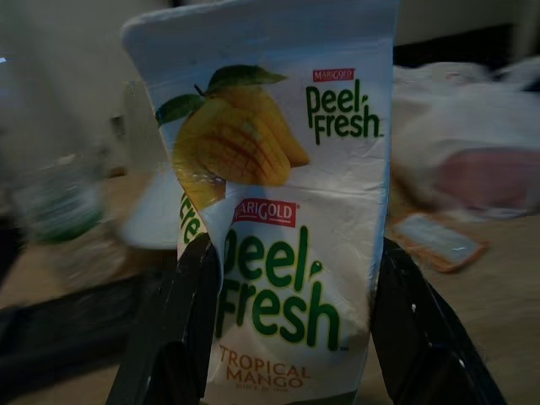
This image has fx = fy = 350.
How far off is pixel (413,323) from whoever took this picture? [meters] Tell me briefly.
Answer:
Seen from the camera, pixel (413,323) lies at a depth of 0.070 m.
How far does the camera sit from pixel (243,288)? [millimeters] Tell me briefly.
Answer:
From where the picture was taken, pixel (243,288) is about 97 mm away.
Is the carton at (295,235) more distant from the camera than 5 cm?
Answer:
yes
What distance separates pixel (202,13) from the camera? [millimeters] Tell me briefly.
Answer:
Seen from the camera, pixel (202,13) lies at a depth of 76 mm.
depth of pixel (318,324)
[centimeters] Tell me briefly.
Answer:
In this image, the depth of pixel (318,324) is roughly 9.1 cm.
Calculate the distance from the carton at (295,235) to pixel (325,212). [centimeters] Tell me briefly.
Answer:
distance from the carton at (295,235) to pixel (325,212) is roughly 1.0 cm
